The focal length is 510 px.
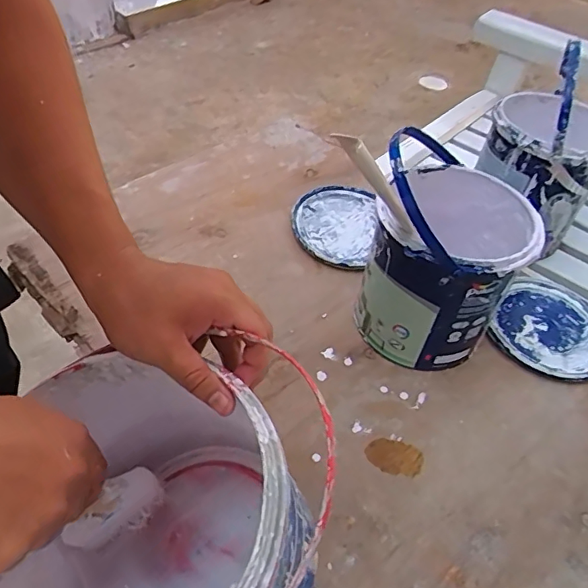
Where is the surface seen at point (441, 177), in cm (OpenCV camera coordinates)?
(16.3, -12.8, 56.5)

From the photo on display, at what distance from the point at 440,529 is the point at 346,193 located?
0.466 m

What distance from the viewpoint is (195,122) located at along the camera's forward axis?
1608mm

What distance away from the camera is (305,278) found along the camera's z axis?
64.9 cm

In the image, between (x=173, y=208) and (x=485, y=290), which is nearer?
(x=485, y=290)

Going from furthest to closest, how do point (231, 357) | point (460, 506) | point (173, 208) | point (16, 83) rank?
point (173, 208) → point (460, 506) → point (231, 357) → point (16, 83)

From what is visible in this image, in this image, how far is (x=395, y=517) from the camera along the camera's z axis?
1.540 feet

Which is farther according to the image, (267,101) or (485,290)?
(267,101)

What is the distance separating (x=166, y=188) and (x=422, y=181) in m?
0.355

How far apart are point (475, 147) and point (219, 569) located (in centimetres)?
81.3

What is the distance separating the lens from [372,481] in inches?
19.23

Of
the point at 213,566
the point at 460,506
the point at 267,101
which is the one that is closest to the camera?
the point at 213,566

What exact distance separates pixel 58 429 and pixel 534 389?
0.497 m

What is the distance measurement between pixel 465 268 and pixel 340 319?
19.5 cm

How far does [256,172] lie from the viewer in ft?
2.538

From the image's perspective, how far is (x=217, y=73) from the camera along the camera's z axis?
1827 millimetres

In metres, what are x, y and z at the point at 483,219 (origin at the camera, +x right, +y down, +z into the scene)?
(0.209, -0.082, 0.566)

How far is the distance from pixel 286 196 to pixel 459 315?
1.113 ft

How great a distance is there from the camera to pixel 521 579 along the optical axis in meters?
0.440

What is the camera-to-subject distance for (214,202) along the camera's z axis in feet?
2.376

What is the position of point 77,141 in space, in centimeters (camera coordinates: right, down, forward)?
(-12.7, -8.9, 29.9)

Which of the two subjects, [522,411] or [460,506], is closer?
[460,506]

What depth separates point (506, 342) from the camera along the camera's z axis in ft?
1.993
